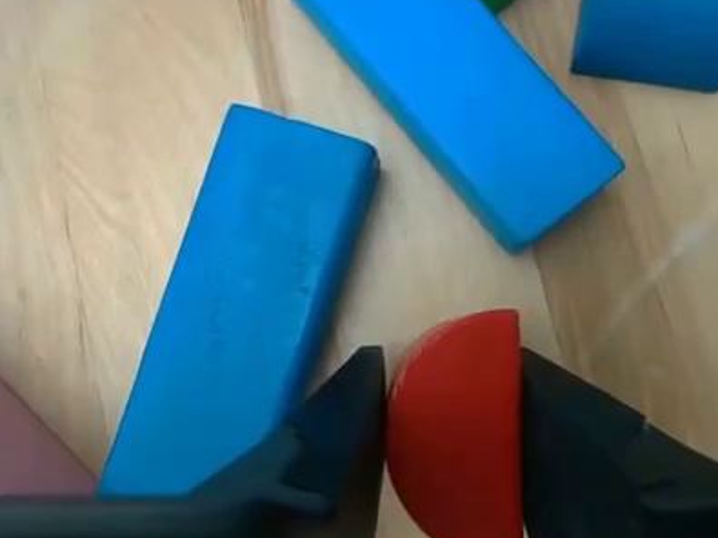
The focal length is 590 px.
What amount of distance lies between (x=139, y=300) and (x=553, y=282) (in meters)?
0.085

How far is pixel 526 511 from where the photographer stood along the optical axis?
8.8 centimetres

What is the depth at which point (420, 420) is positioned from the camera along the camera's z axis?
0.285 ft

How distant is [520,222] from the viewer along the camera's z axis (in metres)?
0.104

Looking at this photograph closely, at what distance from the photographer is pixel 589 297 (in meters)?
0.115

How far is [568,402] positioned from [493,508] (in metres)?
0.020

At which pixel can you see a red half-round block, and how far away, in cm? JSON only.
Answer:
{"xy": [458, 431], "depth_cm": 8.6}

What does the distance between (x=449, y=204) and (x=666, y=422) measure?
0.060 metres

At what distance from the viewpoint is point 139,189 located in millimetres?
127

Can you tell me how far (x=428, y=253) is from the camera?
0.120 metres

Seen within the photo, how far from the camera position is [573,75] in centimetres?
12.0

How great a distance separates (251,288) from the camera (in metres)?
0.107

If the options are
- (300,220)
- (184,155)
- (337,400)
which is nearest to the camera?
(337,400)

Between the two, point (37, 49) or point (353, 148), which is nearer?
point (353, 148)

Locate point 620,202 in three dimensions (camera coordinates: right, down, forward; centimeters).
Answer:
(5.3, -1.3, 11.7)

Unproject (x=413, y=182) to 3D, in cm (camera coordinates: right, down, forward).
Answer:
(1.1, -1.8, 12.1)

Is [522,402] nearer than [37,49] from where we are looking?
Yes

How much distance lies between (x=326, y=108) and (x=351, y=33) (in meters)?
0.018
